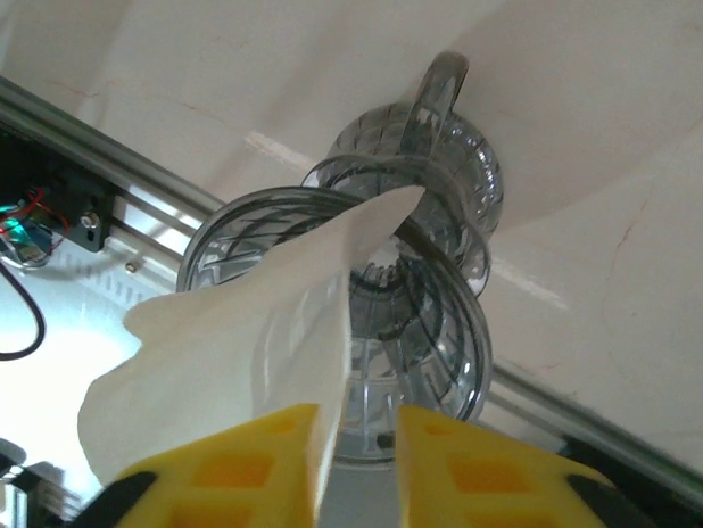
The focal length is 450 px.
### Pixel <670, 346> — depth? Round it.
Approximately 28 centimeters

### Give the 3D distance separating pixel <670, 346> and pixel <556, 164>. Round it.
Approximately 14 centimeters

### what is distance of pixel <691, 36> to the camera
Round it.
Approximately 22 centimeters

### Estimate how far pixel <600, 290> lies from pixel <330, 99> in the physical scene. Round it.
Approximately 21 centimeters

